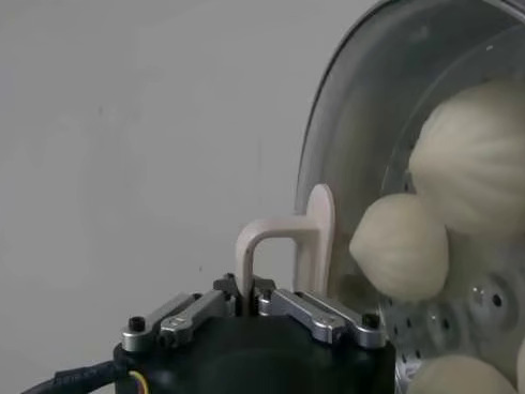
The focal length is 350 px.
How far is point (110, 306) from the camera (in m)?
0.517
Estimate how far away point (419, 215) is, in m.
0.236
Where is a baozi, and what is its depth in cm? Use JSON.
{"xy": [489, 158], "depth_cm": 15.2}
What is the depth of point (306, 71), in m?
0.473
